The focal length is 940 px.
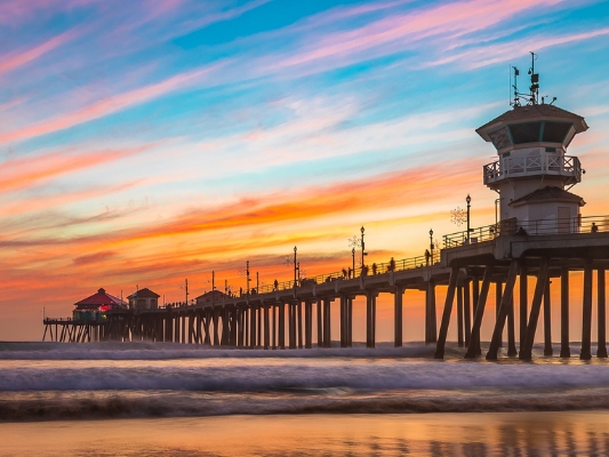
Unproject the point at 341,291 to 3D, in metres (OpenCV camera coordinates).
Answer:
(2.58, 4.55, 67.96)

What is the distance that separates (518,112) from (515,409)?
3551cm

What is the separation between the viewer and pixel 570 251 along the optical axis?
134 ft

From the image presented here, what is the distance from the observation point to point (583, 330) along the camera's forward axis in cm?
4232

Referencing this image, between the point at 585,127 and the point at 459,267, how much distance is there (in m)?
11.5

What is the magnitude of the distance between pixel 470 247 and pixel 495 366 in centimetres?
1542

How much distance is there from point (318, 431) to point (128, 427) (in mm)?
2667

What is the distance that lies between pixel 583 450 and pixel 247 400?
8.42 metres

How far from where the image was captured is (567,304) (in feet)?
157

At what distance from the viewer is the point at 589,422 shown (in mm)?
13537

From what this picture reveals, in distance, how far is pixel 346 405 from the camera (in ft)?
52.3

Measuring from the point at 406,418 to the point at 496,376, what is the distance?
391 inches

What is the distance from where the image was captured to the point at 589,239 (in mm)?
39118

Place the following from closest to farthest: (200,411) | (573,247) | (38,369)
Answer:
(200,411)
(38,369)
(573,247)

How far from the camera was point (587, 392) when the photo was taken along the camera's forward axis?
19.5m

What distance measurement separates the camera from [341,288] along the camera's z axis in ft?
219

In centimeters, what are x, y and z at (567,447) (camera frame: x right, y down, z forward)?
(276, 231, 1024)

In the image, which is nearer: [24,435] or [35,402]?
[24,435]

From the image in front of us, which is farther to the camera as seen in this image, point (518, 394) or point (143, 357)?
point (143, 357)

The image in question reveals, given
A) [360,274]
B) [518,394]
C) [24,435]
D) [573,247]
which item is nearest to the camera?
[24,435]

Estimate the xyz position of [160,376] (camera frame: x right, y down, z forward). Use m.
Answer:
(-3.46, 3.57, 22.43)

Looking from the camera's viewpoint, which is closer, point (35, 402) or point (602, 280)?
point (35, 402)

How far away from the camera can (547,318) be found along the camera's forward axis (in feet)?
179
